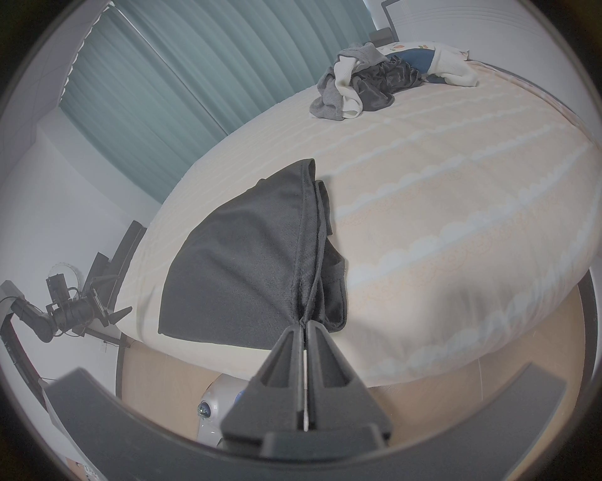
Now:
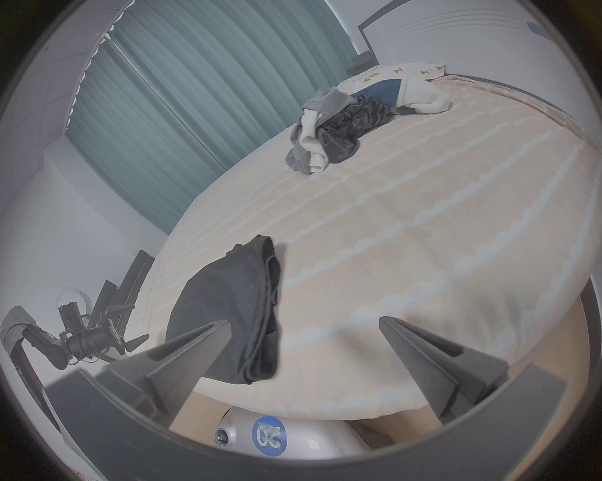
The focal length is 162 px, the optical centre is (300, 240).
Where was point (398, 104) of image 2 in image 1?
[429, 71]
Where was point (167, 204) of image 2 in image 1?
[163, 172]
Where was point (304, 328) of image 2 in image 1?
[382, 254]
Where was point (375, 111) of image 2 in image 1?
[408, 73]
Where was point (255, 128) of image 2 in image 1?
[263, 94]
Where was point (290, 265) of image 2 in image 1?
[340, 193]
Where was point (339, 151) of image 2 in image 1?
[375, 99]
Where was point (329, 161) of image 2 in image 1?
[364, 109]
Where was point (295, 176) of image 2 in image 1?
[323, 122]
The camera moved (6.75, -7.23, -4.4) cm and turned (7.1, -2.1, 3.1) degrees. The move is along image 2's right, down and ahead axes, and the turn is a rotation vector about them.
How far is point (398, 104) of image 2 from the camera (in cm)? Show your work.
Same point in image 1: (429, 71)
Lens distortion: too large to triangulate
Estimated depth ≈ 30.4 cm
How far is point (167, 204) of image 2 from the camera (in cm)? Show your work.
Same point in image 1: (163, 172)
Lens distortion: too large to triangulate
Estimated depth ≈ 182.3 cm
